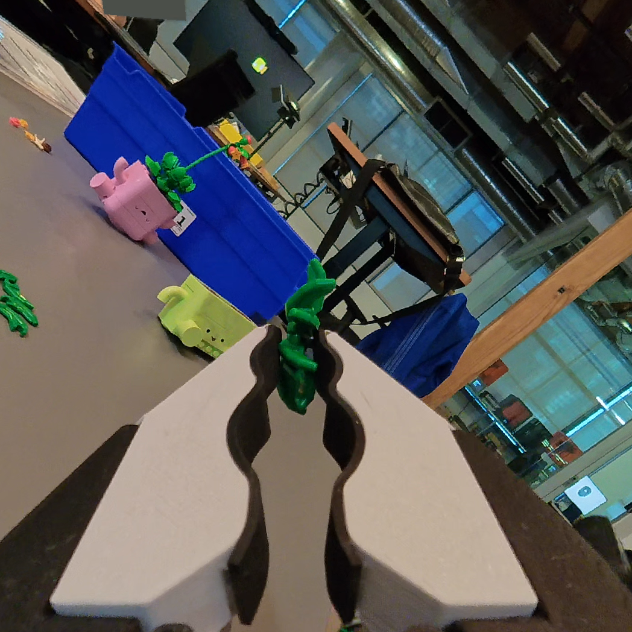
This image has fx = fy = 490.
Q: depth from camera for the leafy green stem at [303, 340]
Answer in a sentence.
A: From the viewpoint of this photo, the leafy green stem at [303, 340] is 5 inches away.
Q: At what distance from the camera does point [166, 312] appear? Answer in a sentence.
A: The distance from the camera to point [166, 312] comes out to 14 inches.
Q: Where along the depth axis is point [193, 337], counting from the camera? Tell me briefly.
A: Looking through the camera, point [193, 337] is about 13 inches away.
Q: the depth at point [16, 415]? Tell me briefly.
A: Measured from the camera, point [16, 415] is 7 inches away.
